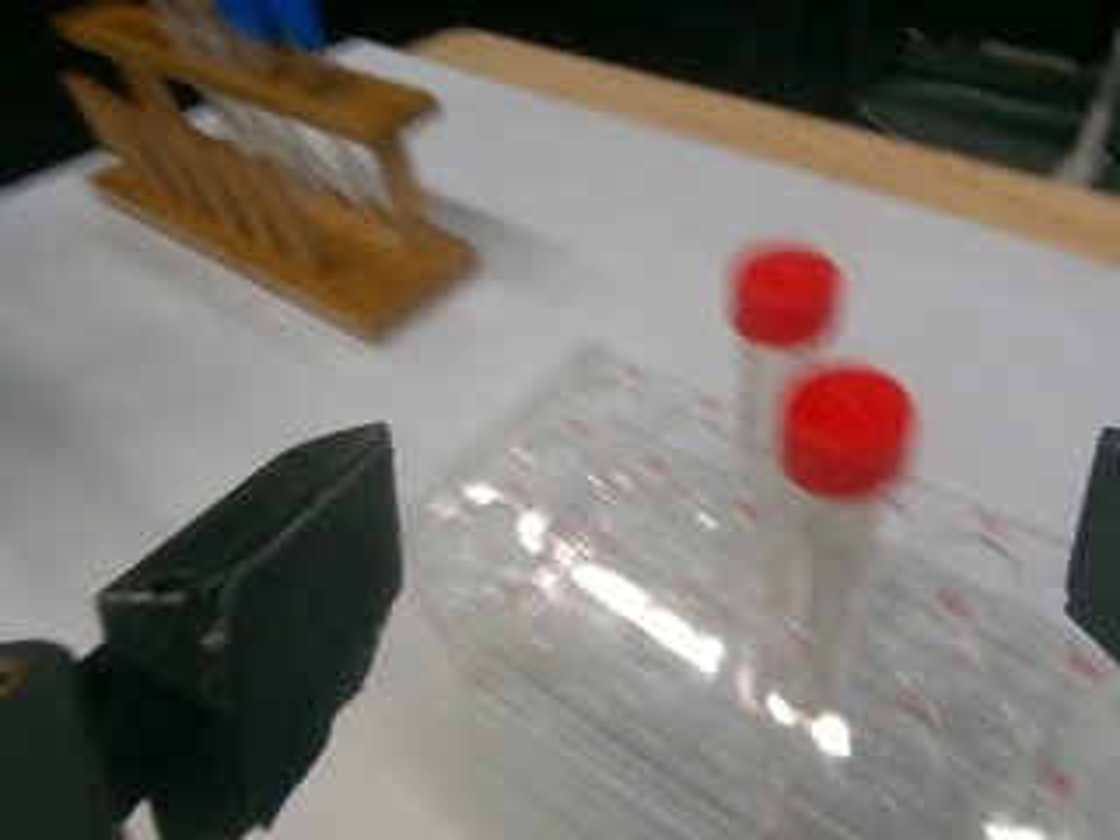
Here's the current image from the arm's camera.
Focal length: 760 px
Input: 0.8 centimetres: is the red screw cap seen at [852, 411] wider than that?
A. No
B. Yes
Output: B
Input: Tell me how far it is between the red screw cap seen at [852, 411] and the wooden rack seen at [341, 246].
A. 31 centimetres
B. 131 centimetres
C. 64 centimetres
Output: A
Input: Is the wooden rack seen at [341, 246] nearer to the camera than the red screw cap seen at [852, 411], or the other way round?
A. the wooden rack
B. the red screw cap
Output: B
